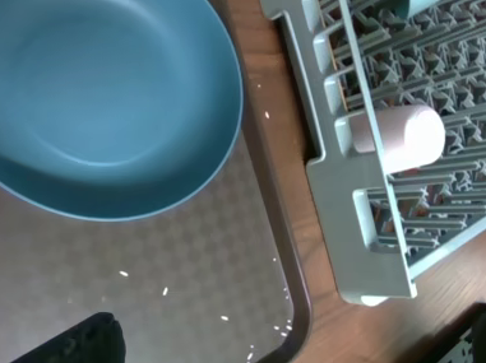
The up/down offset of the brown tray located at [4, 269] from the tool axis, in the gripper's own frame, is 10.4 cm down.
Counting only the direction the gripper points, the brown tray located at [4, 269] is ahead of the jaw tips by 15.7 cm.
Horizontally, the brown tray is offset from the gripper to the left.
